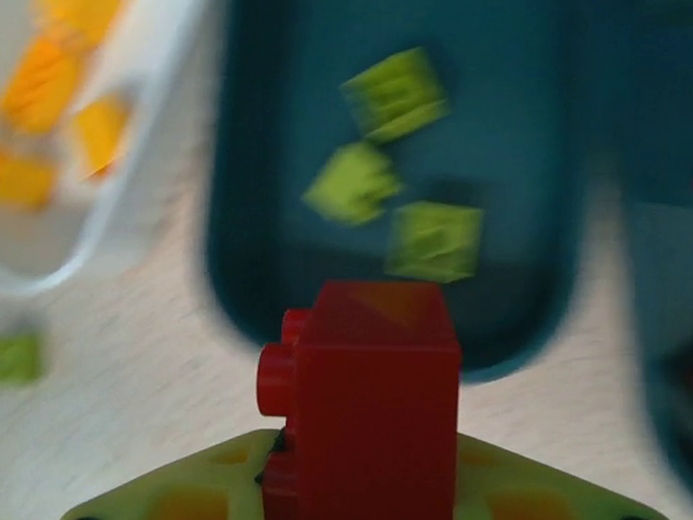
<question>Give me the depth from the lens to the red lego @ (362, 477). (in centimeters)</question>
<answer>5.6 cm</answer>
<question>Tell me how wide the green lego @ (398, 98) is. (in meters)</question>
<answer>0.046 m</answer>
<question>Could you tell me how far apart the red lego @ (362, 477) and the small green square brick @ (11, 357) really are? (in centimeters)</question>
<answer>35.1 cm</answer>
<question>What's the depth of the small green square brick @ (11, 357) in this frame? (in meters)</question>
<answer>0.333 m</answer>
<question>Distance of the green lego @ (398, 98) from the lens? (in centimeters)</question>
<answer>26.9 cm</answer>
